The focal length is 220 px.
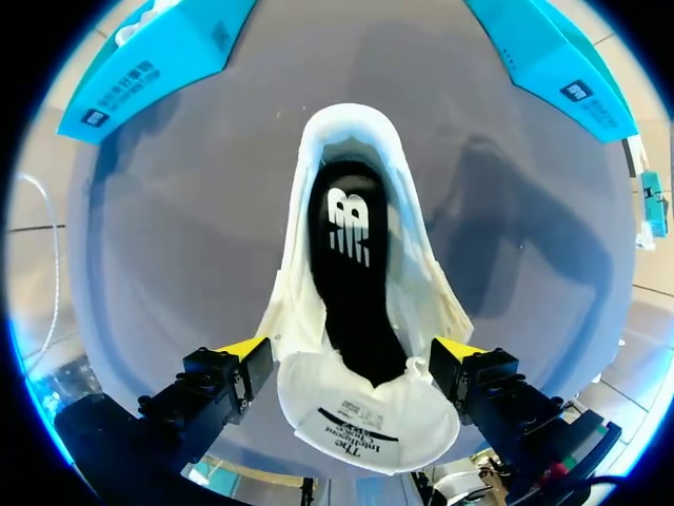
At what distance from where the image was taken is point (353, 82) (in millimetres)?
183

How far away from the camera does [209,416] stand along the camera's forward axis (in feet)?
0.146

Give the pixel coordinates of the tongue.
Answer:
(365, 423)

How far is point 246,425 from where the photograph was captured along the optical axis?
22.5cm

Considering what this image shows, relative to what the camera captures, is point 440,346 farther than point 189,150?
No

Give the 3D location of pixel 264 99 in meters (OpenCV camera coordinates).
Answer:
(-0.095, -0.174, 0.182)

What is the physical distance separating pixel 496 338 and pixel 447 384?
0.200 metres

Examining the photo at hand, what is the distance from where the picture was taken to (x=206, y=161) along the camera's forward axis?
0.188 meters

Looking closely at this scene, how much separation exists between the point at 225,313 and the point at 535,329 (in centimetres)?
39.8

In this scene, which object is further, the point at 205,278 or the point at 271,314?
the point at 205,278

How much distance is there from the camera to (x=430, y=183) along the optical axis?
198 millimetres

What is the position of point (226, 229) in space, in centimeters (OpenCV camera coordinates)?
(-12.5, -3.0, 19.7)

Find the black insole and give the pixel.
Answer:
[354, 275]

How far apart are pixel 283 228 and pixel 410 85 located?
20.8 centimetres

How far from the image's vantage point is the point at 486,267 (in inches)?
8.24

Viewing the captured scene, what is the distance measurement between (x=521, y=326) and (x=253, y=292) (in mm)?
328

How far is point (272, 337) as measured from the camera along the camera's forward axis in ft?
0.330

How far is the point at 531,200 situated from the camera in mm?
203

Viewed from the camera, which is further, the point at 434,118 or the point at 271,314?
the point at 434,118
